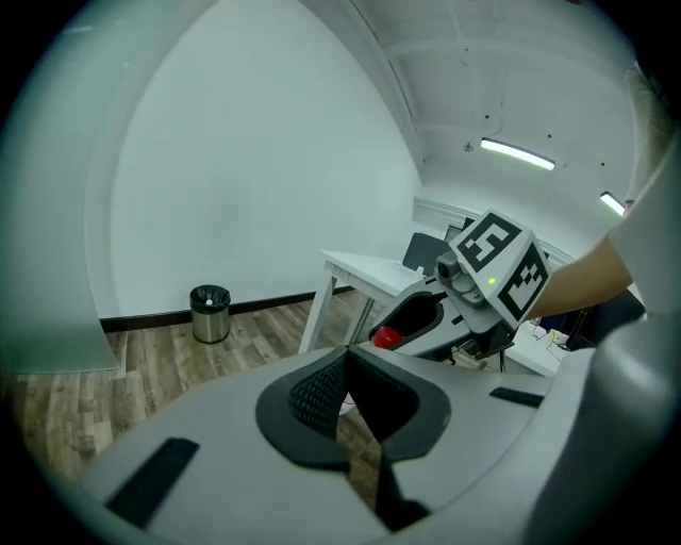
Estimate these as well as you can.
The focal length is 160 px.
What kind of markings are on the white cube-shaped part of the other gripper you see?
Black and white square tag markers

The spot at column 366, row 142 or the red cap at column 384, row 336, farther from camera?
The spot at column 366, row 142.

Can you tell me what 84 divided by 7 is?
12

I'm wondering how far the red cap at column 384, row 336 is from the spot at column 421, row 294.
Approximately 68 millimeters.

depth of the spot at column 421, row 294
Approximately 182 millimeters.

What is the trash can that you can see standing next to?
A white wall

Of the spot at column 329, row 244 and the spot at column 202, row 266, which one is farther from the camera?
The spot at column 329, row 244.

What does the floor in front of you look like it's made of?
Wood planks

